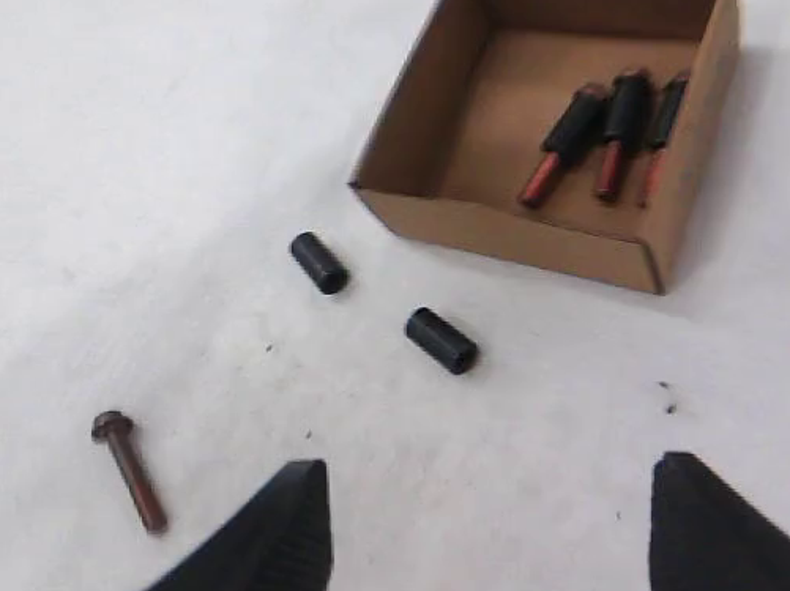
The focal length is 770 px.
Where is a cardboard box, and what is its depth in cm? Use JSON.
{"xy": [508, 224], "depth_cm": 34.4}
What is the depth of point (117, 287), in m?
0.438
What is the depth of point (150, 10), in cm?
54.4
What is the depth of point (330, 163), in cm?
43.5
